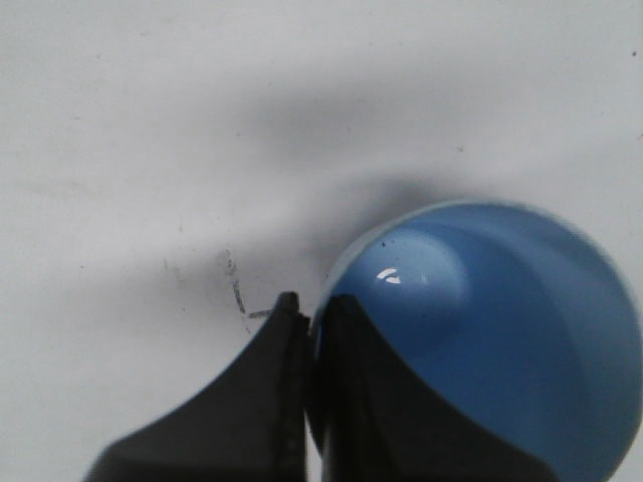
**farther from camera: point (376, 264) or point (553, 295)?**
Point (376, 264) sits farther back.

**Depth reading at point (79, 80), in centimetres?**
I'd say 17.9 cm.

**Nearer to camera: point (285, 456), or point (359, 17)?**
Point (285, 456) is nearer.

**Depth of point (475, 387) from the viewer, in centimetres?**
Estimated at 17.1 cm.

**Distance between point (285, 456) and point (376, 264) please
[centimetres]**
Straight line: 13.0 cm.

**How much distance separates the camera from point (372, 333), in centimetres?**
It's roughly 10.1 cm from the lens.

